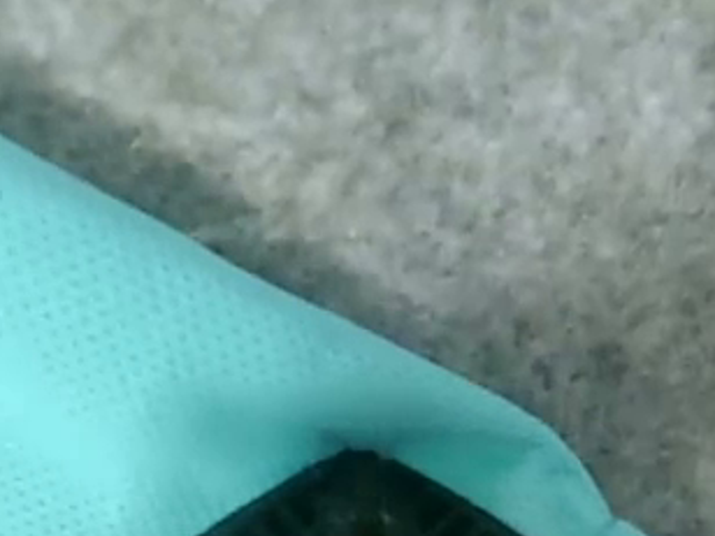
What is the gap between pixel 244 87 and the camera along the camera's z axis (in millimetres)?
108

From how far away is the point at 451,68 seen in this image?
0.350 ft

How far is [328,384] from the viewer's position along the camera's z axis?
0.364 feet

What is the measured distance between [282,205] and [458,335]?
24 mm

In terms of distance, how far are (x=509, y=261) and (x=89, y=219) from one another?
43 millimetres

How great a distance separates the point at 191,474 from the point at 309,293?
0.078 ft

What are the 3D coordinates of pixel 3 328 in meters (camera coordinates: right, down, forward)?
(-0.035, 0.006, 0.109)

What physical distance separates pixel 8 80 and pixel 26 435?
0.120 feet

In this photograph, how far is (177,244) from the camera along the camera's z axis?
0.108 metres

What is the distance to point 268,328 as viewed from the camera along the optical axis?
0.109 meters

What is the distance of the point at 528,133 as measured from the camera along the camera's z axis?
0.108m

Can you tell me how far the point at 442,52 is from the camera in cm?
10.6

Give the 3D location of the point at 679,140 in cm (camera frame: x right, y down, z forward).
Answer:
(3.4, -1.3, 10.8)

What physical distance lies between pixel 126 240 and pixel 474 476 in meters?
0.045

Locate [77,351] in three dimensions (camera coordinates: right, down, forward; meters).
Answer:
(-0.028, 0.009, 0.110)

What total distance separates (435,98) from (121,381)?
0.044 m

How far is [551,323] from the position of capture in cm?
11.3

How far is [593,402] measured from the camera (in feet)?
0.378
